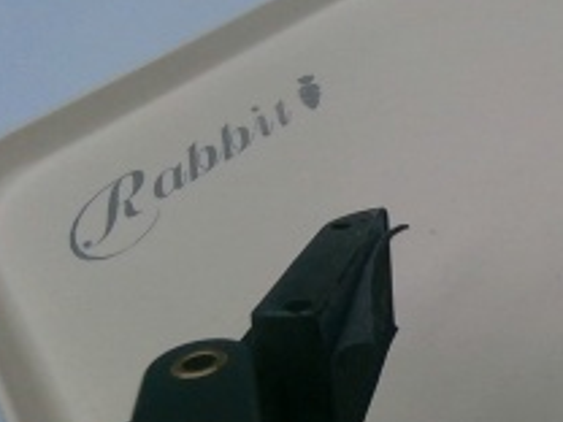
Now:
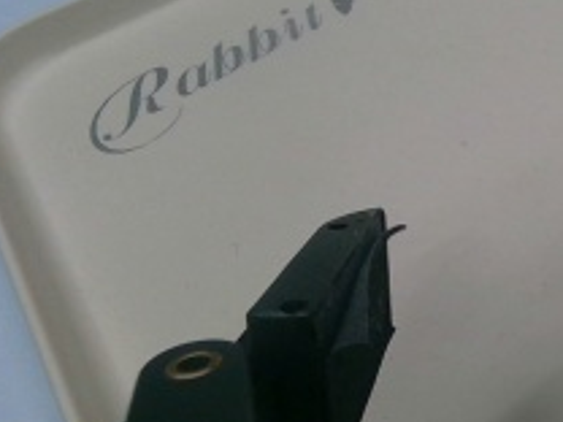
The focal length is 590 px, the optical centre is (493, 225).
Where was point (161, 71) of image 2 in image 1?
[136, 175]
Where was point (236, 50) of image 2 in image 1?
[210, 149]
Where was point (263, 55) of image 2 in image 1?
[237, 153]
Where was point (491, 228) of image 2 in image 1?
[463, 315]
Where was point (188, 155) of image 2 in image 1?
[167, 259]
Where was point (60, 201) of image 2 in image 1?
[42, 314]
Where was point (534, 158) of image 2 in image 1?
[500, 242]
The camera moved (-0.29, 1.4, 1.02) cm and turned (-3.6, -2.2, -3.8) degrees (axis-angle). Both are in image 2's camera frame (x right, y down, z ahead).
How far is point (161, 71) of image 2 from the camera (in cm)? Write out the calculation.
Same point in image 1: (136, 175)
Lens distortion: small
Without the rotation = (136, 175) rotated by (3.6, 2.2, 3.8) degrees = (169, 116)
Shift in y = 116 − 71 = 45 px
Pixels from centre = 116 − 225 = -109 px
Depth = (focal length × move down − pixels from centre × move ahead) ÷ shift = (590 × 1.4 − (-109) × 1.02) ÷ 45 = (826 − (-111.18)) ÷ 45 = 937.18 ÷ 45 = 20.8 cm
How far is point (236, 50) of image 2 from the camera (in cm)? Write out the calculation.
Same point in image 1: (210, 149)
Lens distortion: small
Without the rotation = (210, 149) rotated by (3.6, 2.2, 3.8) degrees = (241, 95)
Shift in y = 95 − 50 = 45 px
Pixels from centre = 95 − 225 = -130 px
Depth = (focal length × move down − pixels from centre × move ahead) ÷ shift = (590 × 1.4 − (-130) × 1.02) ÷ 45 = (826 − (-132.6)) ÷ 45 = 958.6 ÷ 45 = 21.3 cm
